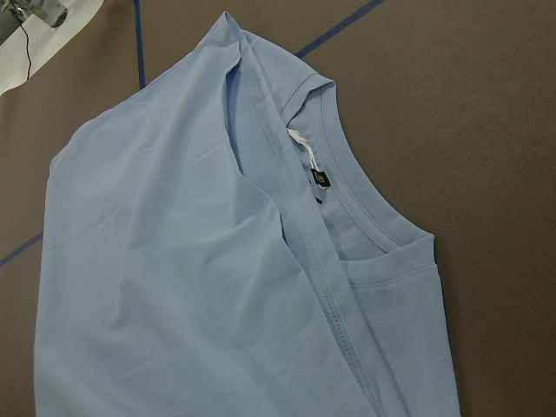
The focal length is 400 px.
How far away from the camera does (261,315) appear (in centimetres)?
28.7

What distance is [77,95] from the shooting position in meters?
0.608

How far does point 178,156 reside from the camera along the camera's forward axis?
0.410 m

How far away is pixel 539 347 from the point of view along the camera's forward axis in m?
0.199

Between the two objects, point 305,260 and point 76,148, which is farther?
point 76,148

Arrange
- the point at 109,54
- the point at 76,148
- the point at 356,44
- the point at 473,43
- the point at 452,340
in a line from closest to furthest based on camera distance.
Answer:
the point at 452,340 < the point at 473,43 < the point at 356,44 < the point at 76,148 < the point at 109,54

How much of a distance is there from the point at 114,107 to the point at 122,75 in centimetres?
5.4

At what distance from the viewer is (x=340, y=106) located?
0.327 meters

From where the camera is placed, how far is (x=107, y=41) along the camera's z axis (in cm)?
62.9

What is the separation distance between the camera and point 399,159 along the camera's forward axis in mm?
281

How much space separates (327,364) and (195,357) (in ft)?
0.355

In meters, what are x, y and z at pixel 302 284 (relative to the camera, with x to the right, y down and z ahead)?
(0.016, 0.054, 0.278)

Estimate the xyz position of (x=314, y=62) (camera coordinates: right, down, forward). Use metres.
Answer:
(0.032, -0.132, 0.364)

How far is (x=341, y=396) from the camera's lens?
0.779 ft

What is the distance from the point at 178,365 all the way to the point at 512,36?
13.27 inches

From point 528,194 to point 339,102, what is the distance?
0.158 meters

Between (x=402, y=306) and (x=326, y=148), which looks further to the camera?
(x=326, y=148)

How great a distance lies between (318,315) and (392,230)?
74 mm

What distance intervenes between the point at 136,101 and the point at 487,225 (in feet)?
1.397

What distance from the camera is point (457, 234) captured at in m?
0.241

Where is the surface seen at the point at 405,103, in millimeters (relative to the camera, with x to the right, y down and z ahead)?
(93, -76, 296)

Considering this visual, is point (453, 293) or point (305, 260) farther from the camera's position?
point (305, 260)

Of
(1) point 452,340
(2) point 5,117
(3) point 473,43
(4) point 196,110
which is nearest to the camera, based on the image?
(1) point 452,340
